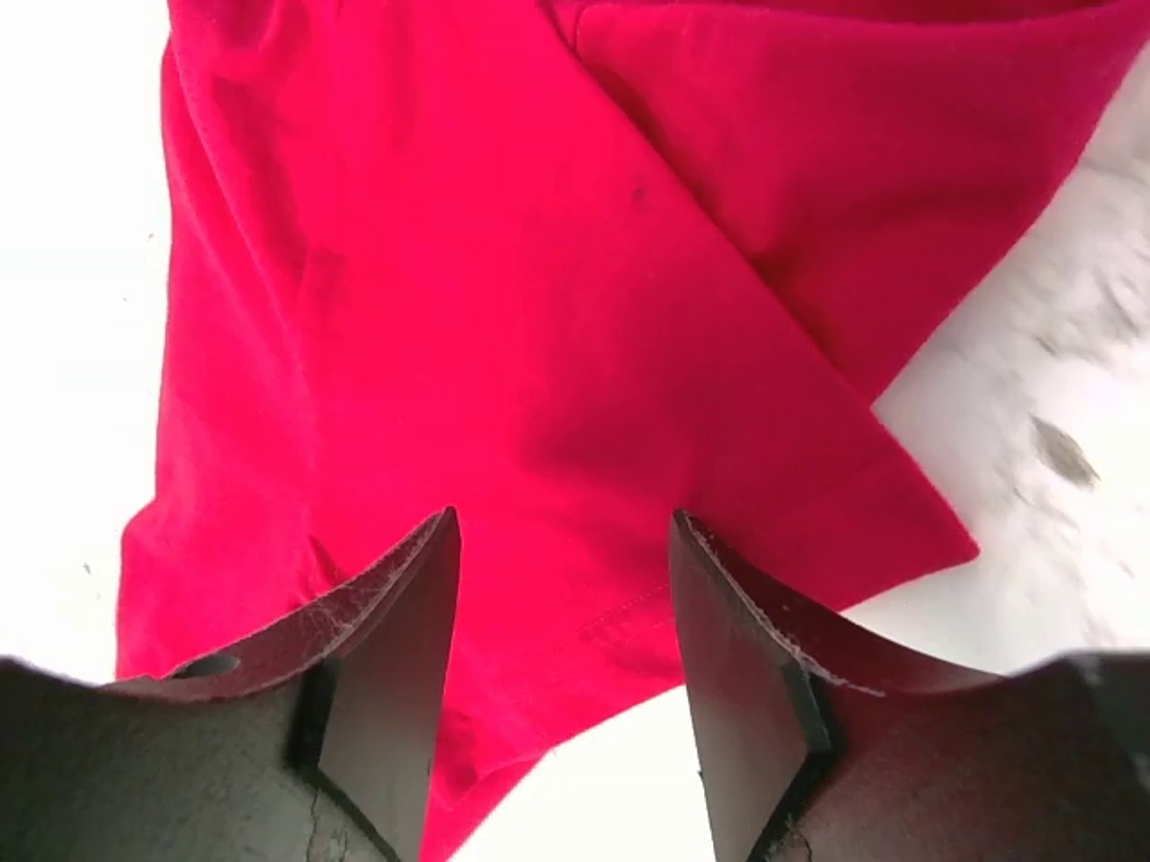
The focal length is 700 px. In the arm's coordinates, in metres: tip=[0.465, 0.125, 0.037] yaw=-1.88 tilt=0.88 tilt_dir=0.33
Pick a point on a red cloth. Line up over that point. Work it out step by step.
Red cloth: at (568, 273)
Where the gripper would land: (591, 517)
Error right in the picture ≈ -0.005 m
Error up in the picture ≈ 0.054 m
Picture right, in the arm's axes = (cos(yaw), sin(yaw)) = (cos(-1.88), sin(-1.88)) = (-0.304, -0.953)
Picture up, in the arm's axes = (-sin(yaw), cos(yaw)) = (0.953, -0.304)
Move = error right × picture right + error up × picture up = -0.005 × (-0.304, -0.953) + 0.054 × (0.953, -0.304) = (0.053, -0.012) m
Target = tip + move = (0.465, 0.125) + (0.053, -0.012) = (0.518, 0.113) m
Distance to move = √(0.053² + (-0.012)²) = 0.054 m
Lined up to begin with (within 0.02 m)? 0.054 ≥ 0.02, so no
